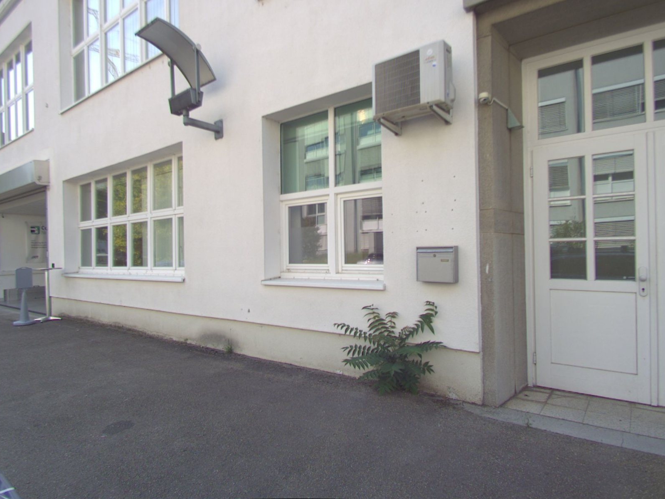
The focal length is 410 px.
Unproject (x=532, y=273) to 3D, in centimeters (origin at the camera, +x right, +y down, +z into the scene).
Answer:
(197, 23, 428)

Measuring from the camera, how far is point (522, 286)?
405 centimetres

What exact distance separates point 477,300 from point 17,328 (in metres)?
8.71

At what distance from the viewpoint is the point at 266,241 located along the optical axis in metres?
5.29

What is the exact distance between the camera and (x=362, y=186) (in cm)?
479

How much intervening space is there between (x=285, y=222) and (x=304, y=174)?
0.69 m

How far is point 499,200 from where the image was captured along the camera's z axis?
3726 millimetres

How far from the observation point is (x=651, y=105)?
3.70m

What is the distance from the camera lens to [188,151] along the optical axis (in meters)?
6.19

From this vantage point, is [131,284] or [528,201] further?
[131,284]

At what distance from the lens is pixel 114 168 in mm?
8021

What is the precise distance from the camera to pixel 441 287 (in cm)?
393

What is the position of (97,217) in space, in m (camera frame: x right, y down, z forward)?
(-5.28, -0.70, 8.93)

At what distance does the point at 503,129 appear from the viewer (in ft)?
12.4

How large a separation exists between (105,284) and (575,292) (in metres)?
7.67

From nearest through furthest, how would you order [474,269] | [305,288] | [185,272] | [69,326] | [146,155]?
[474,269], [305,288], [185,272], [146,155], [69,326]

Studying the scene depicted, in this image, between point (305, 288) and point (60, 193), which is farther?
point (60, 193)

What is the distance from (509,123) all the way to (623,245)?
478 cm

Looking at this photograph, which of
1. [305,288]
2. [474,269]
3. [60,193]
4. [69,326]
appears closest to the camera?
[474,269]

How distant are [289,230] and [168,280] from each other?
2346 millimetres

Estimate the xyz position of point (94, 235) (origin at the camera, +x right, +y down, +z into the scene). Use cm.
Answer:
(-529, -31, 883)

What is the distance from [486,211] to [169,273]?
537cm

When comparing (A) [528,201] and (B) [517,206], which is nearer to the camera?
(B) [517,206]
